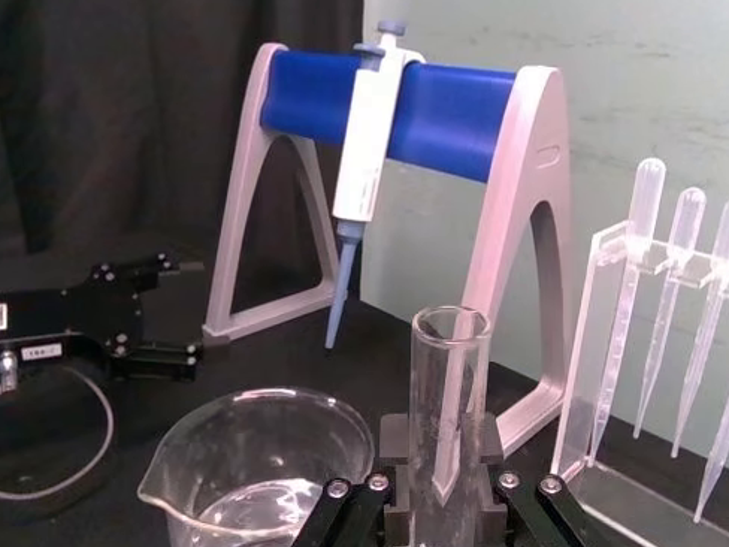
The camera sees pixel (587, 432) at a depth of 39.2cm.
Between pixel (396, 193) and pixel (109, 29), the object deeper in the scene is pixel (396, 193).
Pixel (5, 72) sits 68.1cm from the camera.
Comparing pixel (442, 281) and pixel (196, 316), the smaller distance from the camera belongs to pixel (196, 316).
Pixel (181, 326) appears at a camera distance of 60.3cm.
